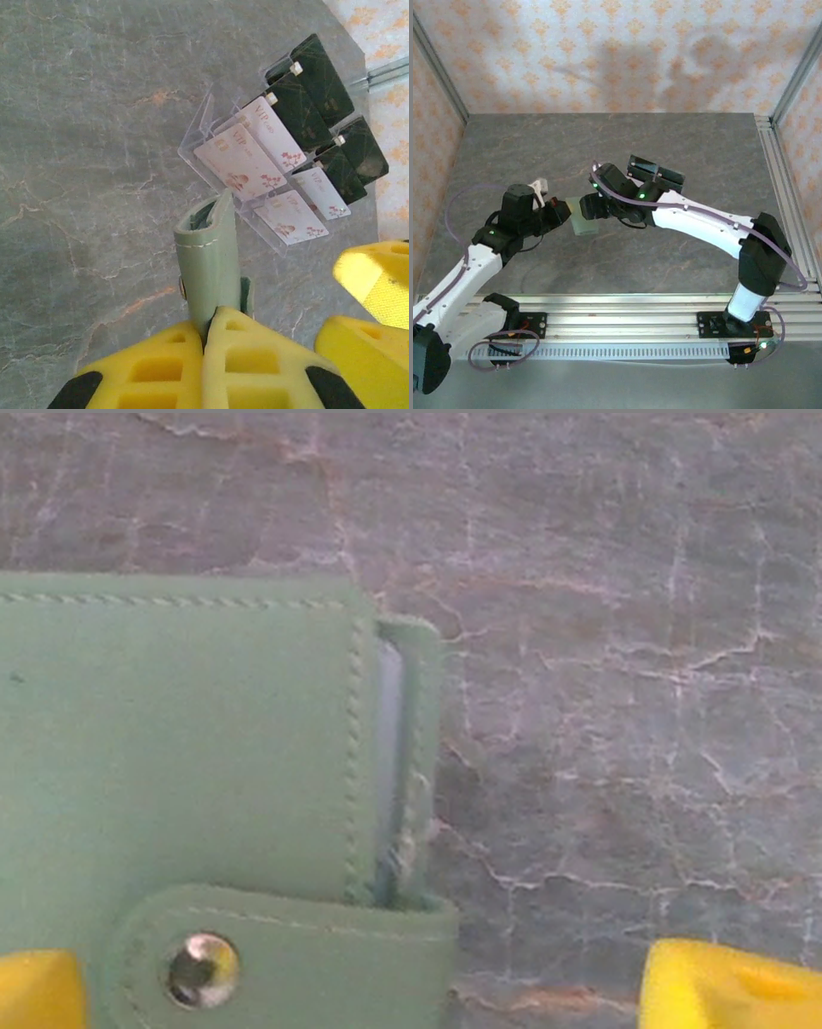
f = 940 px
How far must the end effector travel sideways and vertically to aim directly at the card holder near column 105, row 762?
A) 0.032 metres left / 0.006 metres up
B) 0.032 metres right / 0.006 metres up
A
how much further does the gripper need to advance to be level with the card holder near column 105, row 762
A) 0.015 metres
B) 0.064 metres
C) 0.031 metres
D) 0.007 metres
C
